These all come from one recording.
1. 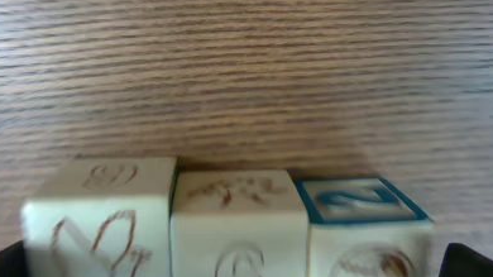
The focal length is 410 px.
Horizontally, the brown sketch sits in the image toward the left.
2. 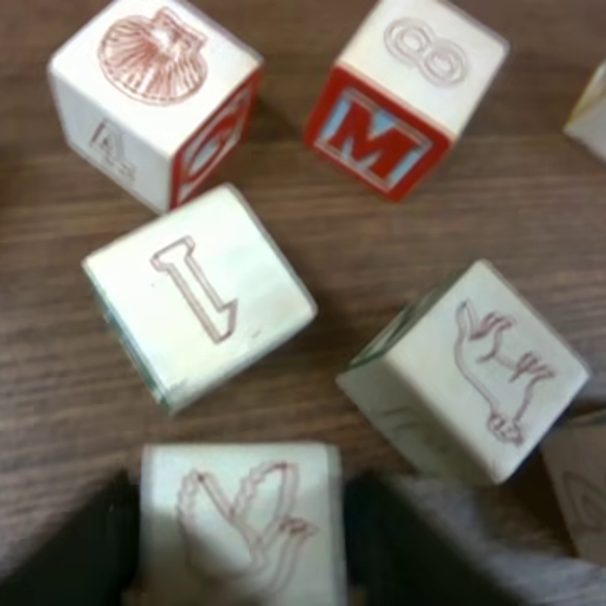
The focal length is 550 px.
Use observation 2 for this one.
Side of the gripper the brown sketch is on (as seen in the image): right
